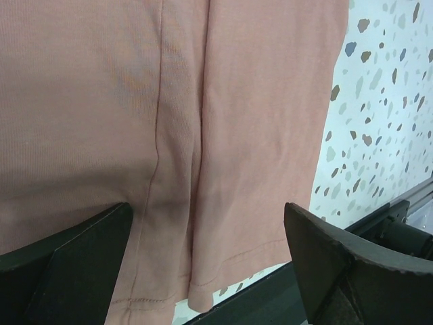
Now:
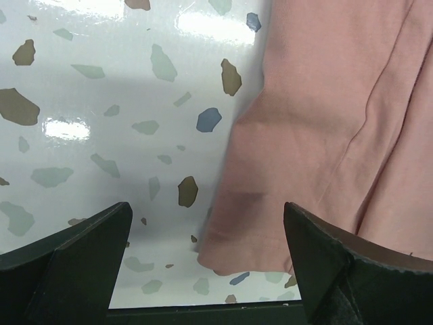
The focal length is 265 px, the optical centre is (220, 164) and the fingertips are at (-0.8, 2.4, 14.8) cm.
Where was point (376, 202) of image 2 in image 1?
[197, 230]
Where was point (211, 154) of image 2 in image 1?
out of view
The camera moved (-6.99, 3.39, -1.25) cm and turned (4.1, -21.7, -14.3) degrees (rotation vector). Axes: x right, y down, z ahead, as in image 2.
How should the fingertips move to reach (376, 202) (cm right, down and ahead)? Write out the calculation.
In image 1: (197, 230)
Lens distortion: small
Corrected for the turn = (197, 230) rotated by (-4.1, 21.7, 14.3) degrees = (280, 258)
Disparity in x = 280 - 376 = -96 px
Pixels from centre = 280 - 220 = 60 px
Depth = (focal length * move right - pixels from centre * move ahead) / disparity = (265 * (-6.99) - 60 * (-1.25)) / (-96) = (-1852.35 - (-75)) / (-96) = -1777.35 / (-96) = 18.5 cm
Right of the camera = (x - centre x) * depth / focal length = (376 - 220) * 18.5 / 265 = 10.9 cm
Down from the camera = (y - centre y) * depth / focal length = (202 - 164) * 18.5 / 265 = 2.7 cm
Offset = (right, down, depth) - fingertips = (10.9, 2.7, 18.5) - (-0.8, 2.4, 14.8) = (11.7, 0.3, 3.7) cm
Would the fingertips close on that exact spot? no
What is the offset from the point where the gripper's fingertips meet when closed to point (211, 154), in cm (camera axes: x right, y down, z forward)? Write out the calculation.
In image 1: out of view, so can't triangulate
Depth by eye: about 15.6 cm
Right of the camera = (x - centre x) * depth / focal length = (211 - 220) * 15.6 / 265 = -0.5 cm
Down from the camera = (y - centre y) * depth / focal length = (154 - 164) * 15.6 / 265 = -0.6 cm
Offset = (right, down, depth) - fingertips = (-0.5, -0.6, 15.6) - (-0.8, 2.4, 14.8) = (0.3, -3.0, 0.8) cm
Would the fingertips close on that exact spot? no
